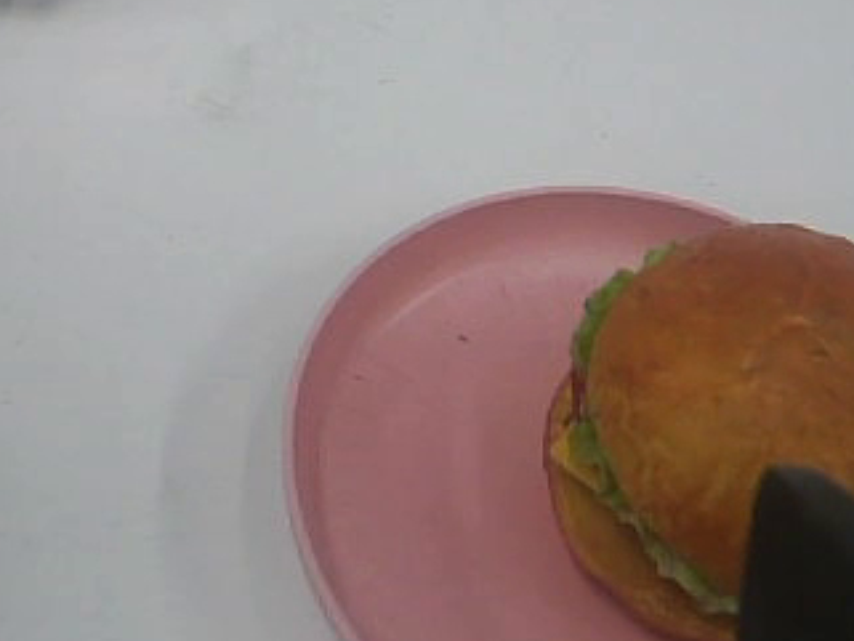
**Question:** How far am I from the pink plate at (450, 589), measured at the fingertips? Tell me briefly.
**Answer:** I estimate 0.258 m.

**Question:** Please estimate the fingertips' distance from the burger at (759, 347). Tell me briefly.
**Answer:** Something like 0.217 m.

